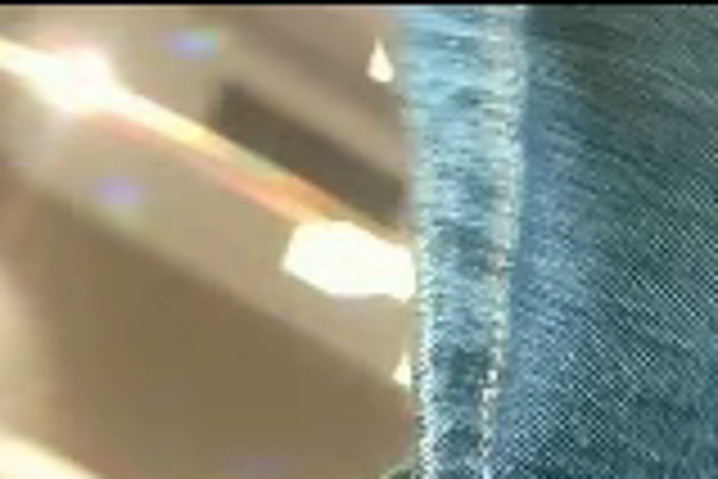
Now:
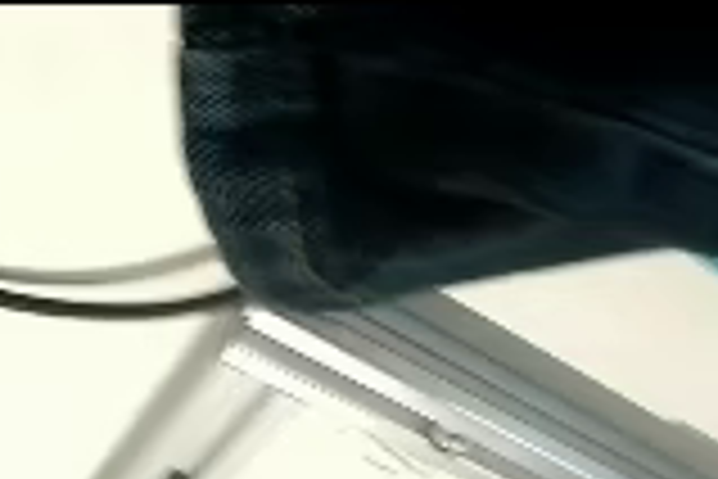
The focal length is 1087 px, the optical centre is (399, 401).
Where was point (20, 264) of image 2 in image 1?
out of view
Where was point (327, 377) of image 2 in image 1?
out of view
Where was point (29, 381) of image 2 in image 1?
out of view
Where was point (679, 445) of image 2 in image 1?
out of view
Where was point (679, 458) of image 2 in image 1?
out of view
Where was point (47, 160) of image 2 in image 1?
out of view
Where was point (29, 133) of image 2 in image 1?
out of view
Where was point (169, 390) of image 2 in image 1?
out of view
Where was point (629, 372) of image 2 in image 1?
out of view
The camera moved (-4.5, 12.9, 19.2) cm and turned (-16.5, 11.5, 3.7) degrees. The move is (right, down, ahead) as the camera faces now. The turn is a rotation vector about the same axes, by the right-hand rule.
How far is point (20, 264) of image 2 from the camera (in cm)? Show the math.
In image 1: out of view, so can't triangulate
Depth ≈ 24.0 cm
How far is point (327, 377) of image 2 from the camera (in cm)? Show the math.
In image 1: out of view, so can't triangulate
Depth ≈ 23.0 cm
